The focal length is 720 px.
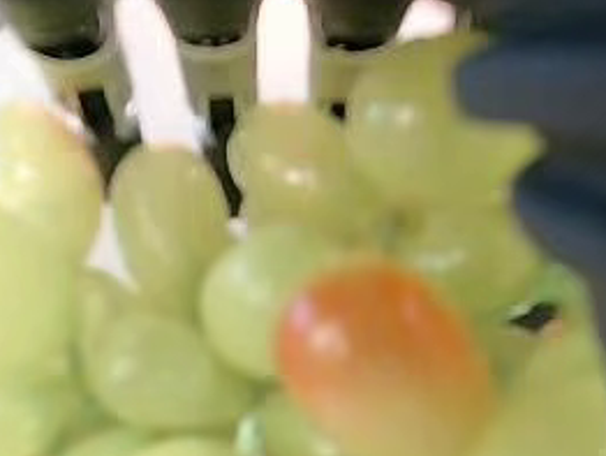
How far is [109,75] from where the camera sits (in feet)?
0.372

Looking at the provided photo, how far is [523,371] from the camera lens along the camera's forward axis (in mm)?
89

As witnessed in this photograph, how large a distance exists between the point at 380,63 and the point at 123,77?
0.133 feet

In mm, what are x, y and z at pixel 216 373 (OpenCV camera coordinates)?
(-13, 21, 100)

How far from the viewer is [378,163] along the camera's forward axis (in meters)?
0.103

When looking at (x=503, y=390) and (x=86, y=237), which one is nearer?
(x=503, y=390)

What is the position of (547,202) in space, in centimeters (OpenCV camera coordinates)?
(1.8, -0.2, 5.5)

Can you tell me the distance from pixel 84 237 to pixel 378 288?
5.1cm

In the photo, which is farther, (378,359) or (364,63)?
(364,63)

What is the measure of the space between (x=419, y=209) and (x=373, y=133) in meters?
0.013

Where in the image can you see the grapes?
(153, 434)

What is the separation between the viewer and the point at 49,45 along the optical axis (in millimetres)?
103

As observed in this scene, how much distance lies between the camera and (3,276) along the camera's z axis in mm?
96

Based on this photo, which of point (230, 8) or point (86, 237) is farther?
point (86, 237)

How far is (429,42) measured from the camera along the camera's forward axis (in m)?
0.104

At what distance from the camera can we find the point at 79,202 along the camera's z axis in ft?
0.368

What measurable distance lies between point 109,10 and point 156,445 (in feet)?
0.193

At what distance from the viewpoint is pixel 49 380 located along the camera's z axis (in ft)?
0.329
